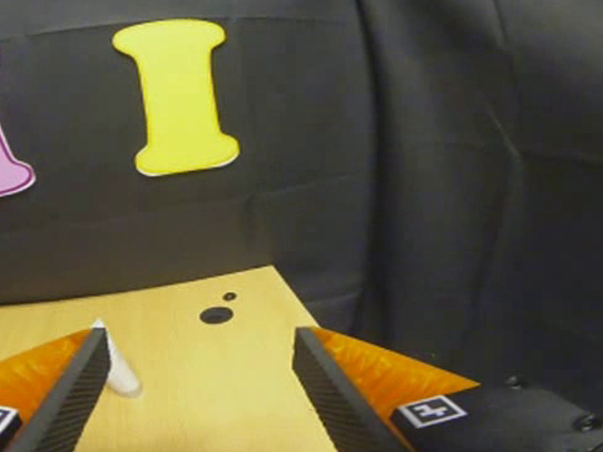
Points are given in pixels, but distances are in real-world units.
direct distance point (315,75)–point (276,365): 522mm
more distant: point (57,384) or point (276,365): point (276,365)
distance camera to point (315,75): 592mm
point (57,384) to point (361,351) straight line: 103mm
